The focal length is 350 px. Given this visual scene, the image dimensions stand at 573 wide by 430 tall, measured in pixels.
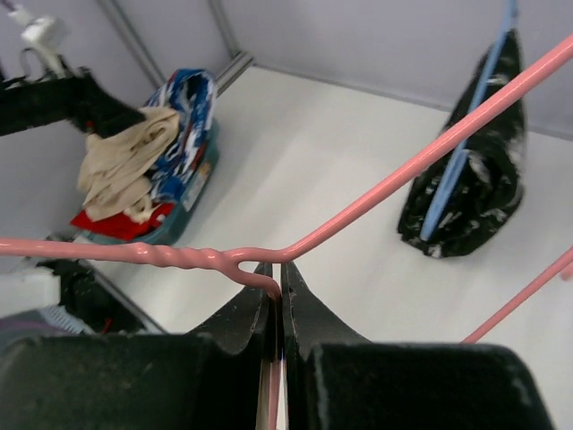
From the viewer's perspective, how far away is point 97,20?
2.437 feet

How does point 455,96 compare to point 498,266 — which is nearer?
point 498,266

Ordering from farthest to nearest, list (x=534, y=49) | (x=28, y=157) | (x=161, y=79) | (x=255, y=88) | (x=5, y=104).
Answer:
(x=255, y=88)
(x=161, y=79)
(x=28, y=157)
(x=534, y=49)
(x=5, y=104)

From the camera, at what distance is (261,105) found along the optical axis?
36.96 inches

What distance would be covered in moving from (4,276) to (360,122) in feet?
2.41

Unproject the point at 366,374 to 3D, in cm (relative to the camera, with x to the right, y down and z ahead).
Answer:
(0.7, 1.4, 3.2)

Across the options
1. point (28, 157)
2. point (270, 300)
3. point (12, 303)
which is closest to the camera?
point (270, 300)

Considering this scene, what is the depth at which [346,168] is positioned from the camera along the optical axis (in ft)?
2.45

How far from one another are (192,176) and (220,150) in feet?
0.55

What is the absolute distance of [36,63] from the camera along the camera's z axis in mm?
698

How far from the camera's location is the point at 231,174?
2.701 feet

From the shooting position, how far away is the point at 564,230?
0.56m

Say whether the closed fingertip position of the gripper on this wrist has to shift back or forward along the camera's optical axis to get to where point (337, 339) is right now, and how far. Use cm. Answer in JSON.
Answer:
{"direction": "back", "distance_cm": 7.8}

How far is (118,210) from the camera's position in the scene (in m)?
0.70

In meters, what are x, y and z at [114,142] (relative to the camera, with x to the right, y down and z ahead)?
(-0.338, -0.147, 0.683)

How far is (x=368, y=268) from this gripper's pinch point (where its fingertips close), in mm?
489

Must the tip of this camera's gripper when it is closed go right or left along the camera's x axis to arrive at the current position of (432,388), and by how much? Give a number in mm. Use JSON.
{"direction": "right", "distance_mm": 17}

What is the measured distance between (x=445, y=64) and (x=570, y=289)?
0.48m

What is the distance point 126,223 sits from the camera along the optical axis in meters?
0.69

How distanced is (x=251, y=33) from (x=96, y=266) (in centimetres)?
73.9

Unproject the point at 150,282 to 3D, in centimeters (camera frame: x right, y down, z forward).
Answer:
(-27.5, 13.1, 70.8)

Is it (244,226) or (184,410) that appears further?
(244,226)

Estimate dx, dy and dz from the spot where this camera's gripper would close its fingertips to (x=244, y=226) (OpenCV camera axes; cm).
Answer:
(-8.2, -0.3, 58.0)

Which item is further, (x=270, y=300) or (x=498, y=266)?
(x=498, y=266)

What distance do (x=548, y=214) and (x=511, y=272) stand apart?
0.430ft

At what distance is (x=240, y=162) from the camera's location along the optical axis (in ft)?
2.74

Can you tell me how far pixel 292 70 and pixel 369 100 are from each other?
0.907 ft
